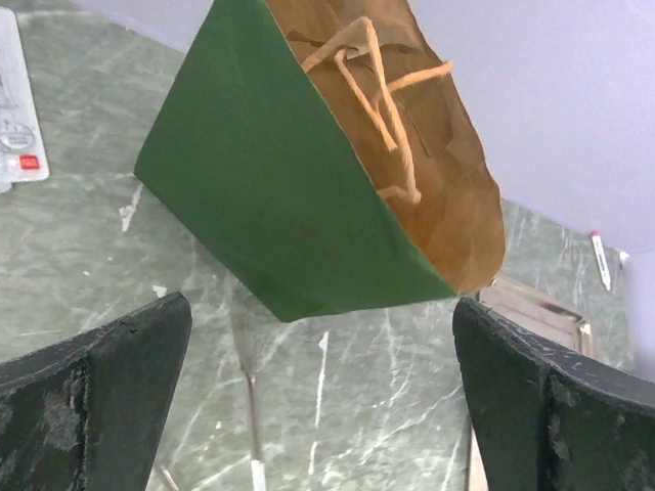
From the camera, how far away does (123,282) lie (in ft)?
1.322

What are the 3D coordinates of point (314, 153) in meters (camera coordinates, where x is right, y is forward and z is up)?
(-0.007, 0.240, 0.049)

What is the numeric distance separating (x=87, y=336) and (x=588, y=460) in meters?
0.106

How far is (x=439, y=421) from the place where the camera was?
0.521m

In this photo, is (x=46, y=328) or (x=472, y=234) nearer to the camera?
(x=472, y=234)

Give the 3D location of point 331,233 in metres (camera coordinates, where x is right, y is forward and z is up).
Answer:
(0.002, 0.271, 0.007)

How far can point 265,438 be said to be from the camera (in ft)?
1.384

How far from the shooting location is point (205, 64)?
10.67 inches

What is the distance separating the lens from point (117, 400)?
0.101 m

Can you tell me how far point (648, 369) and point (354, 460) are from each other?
63.2 centimetres

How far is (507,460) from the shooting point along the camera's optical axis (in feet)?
0.338

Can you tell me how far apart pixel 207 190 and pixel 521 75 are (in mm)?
358

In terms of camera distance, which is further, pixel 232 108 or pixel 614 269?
pixel 614 269

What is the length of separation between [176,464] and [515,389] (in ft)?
1.200

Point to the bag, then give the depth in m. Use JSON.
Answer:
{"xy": [263, 194], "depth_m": 0.294}

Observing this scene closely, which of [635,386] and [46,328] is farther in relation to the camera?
[46,328]

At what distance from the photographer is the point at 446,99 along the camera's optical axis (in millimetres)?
276

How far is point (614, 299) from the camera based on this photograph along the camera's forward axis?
771mm
